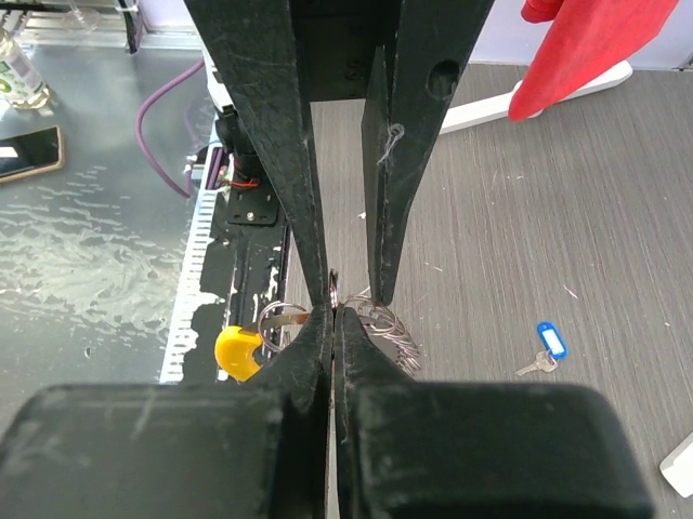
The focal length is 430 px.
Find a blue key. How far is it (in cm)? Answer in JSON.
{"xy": [554, 345], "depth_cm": 51.7}
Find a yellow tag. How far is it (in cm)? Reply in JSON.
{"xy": [234, 346], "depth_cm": 18.8}
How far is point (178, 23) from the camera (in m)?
0.74
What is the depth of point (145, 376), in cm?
49.8
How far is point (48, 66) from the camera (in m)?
0.72
